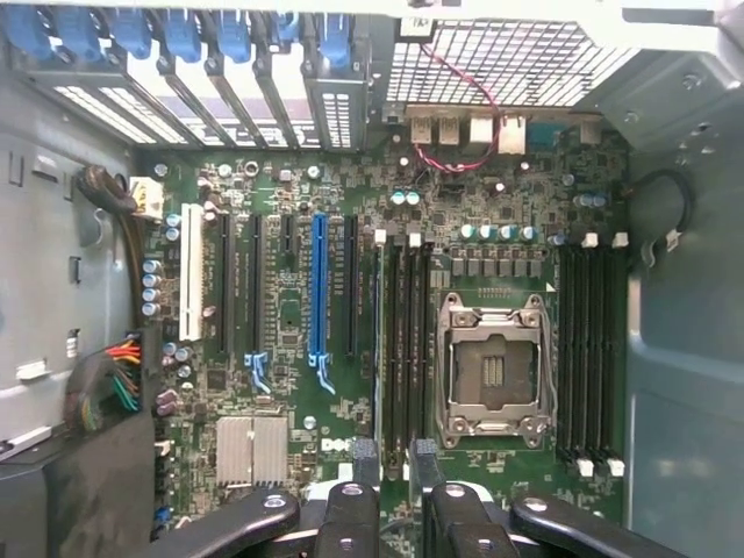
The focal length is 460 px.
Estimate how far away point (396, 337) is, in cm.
30.5
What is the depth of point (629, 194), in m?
0.31
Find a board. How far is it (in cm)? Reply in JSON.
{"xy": [290, 314], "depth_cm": 30.6}
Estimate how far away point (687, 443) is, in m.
0.26
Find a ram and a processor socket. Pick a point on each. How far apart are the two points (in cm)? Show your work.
Ram: at (379, 338), depth ≈ 29.9 cm
Processor socket: at (492, 367), depth ≈ 30.7 cm
Offset across the image ≈ 7.9 cm
Depth offset = 30.7 - 29.9 = 0.8 cm
Total distance = √(offset across the image² + depth offset²) = √(7.9² + 0.8²) = 7.9 cm
